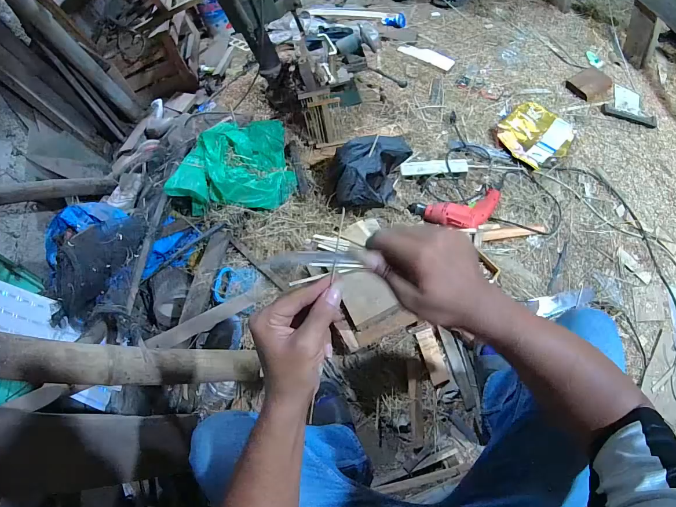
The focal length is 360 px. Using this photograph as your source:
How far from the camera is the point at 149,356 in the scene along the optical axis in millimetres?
622

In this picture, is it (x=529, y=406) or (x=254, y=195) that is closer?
(x=529, y=406)

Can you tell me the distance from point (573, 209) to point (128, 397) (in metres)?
1.406

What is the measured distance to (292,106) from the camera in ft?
3.517

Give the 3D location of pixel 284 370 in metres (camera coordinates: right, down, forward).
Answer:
(-0.046, 0.102, 0.299)

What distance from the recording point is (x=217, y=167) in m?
0.935

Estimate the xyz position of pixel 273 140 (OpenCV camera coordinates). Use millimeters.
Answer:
(-191, -342, 1032)

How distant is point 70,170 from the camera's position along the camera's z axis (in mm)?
1104

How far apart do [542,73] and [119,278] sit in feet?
5.322

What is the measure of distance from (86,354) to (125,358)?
86 mm

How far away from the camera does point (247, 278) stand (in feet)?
3.148

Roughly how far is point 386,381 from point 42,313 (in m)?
0.960

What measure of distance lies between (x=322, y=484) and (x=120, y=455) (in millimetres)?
584

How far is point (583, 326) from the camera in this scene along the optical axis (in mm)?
370

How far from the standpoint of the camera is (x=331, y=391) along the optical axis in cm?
83.9

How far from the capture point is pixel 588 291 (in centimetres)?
80.6

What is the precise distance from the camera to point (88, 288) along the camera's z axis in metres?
0.754

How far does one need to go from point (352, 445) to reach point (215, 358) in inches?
14.39

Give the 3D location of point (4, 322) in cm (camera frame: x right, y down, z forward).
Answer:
(-88.7, 15.9, 62.4)
